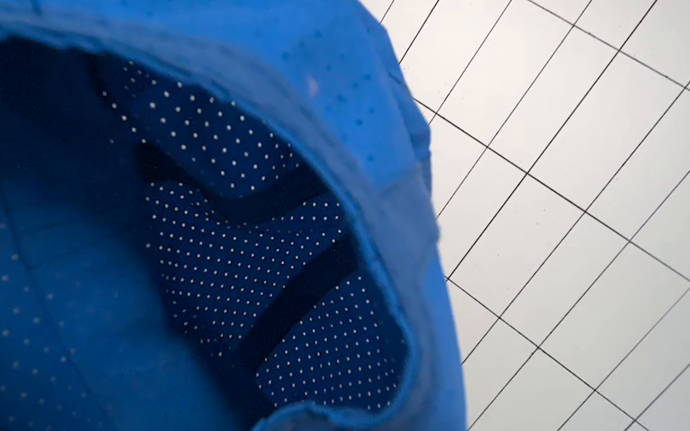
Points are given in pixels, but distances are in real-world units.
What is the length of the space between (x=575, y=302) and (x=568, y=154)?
0.172m

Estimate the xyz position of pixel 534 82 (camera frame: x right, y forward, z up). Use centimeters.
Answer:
(23.1, 58.4, 15.2)

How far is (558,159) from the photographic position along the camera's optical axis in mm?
580

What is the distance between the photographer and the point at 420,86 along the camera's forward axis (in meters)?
0.617

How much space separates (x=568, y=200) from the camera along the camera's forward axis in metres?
0.580

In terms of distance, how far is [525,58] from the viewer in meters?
0.586

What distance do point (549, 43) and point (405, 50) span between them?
17.3 cm

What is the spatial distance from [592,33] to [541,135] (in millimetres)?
120

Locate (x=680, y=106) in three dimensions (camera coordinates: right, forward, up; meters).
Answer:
(0.375, 0.550, 0.113)

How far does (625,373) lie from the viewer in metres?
0.562

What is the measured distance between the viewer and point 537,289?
592mm

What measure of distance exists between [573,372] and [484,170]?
26.2 centimetres

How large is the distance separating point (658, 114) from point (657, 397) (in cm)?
30.8

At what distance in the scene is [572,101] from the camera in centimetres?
57.5

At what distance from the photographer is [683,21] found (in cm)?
54.7

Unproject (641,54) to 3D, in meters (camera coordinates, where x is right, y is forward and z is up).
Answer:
(0.337, 0.557, 0.171)

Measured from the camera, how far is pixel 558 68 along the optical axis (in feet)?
1.897

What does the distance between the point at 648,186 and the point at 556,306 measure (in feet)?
0.544
